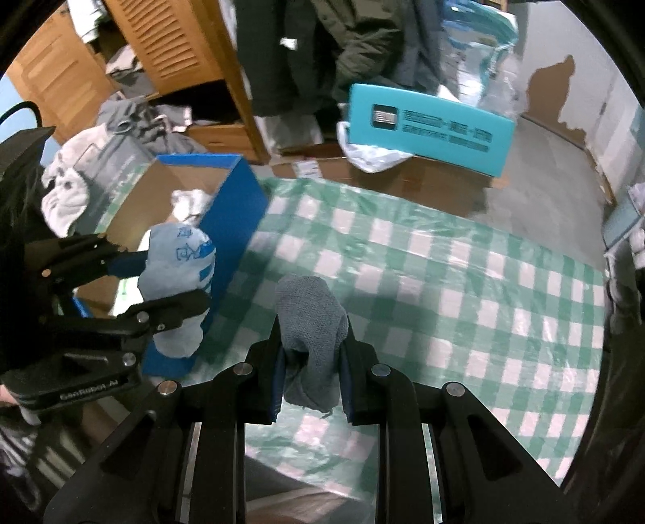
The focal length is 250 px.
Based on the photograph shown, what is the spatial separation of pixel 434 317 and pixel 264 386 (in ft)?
0.90

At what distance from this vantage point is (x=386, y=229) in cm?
33.4

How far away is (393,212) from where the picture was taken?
33.6 cm

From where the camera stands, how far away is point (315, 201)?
36.3 centimetres

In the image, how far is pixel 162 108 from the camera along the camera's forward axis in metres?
0.81

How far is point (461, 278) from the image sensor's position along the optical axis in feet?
0.95

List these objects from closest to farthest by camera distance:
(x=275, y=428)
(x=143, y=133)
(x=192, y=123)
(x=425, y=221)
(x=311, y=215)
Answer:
1. (x=275, y=428)
2. (x=425, y=221)
3. (x=311, y=215)
4. (x=143, y=133)
5. (x=192, y=123)

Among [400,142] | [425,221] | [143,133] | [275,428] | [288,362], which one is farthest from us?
[143,133]

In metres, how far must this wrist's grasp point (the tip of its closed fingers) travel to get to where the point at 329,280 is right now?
0.20

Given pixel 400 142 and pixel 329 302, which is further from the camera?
pixel 400 142

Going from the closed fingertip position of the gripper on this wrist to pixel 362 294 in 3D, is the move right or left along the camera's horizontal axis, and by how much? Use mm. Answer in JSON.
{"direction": "right", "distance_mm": 63}

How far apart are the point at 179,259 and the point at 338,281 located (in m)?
0.22

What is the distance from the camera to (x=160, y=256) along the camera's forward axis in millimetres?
131

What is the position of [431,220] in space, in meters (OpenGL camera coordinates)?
(0.166, 0.056, -0.318)

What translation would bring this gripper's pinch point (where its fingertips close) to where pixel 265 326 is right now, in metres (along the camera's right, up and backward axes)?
(-0.061, -0.047, -0.174)

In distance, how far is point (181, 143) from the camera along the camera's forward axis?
34.50 inches

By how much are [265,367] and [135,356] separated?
0.217 ft

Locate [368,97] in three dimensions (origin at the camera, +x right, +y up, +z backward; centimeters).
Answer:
(10.9, 31.8, -40.2)

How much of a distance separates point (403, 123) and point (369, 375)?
48.5 cm

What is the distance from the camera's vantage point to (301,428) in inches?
9.67

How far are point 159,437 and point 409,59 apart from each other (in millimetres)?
577

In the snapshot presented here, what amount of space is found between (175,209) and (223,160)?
0.406 feet

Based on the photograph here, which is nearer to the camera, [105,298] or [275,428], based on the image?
[275,428]

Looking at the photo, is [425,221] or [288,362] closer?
[288,362]

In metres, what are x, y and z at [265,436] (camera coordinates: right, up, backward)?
(-0.057, -0.212, -0.242)

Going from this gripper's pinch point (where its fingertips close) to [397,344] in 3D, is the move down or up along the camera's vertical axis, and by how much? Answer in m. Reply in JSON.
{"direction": "down", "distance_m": 0.066}

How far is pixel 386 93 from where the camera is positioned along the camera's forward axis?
38.1 centimetres
